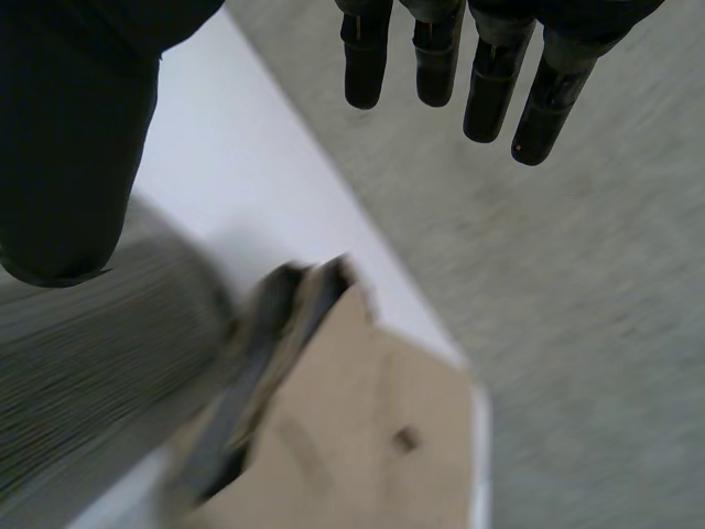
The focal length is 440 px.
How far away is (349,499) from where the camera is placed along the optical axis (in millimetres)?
221

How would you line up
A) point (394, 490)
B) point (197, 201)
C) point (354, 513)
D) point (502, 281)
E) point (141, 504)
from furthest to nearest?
point (502, 281) → point (197, 201) → point (394, 490) → point (354, 513) → point (141, 504)

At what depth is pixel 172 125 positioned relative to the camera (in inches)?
14.01

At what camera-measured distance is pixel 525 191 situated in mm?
552

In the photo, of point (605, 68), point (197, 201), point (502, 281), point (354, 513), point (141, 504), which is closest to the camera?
point (141, 504)

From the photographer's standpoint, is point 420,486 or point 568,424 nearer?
point 420,486

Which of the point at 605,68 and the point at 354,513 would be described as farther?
the point at 605,68

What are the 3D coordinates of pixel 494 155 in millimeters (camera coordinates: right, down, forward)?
(186, -134, 553)

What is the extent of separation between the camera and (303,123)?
619 mm

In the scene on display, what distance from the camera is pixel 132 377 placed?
21.8 cm

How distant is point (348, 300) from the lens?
0.874ft

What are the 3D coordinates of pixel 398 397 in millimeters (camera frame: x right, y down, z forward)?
(36, 99, 314)

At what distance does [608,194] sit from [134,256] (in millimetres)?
522

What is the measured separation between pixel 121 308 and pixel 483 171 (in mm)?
466

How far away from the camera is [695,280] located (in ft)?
1.70

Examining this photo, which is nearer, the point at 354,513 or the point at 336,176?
the point at 354,513

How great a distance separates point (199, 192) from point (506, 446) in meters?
0.59

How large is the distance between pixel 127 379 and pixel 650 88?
0.58 meters

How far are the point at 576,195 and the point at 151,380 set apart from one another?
20.24 inches

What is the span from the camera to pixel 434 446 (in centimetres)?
30.7

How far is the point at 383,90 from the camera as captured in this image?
57.5 cm

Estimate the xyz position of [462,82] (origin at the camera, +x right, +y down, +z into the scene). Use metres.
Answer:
(0.142, -0.223, 0.540)

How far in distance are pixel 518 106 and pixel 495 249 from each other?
18.3cm
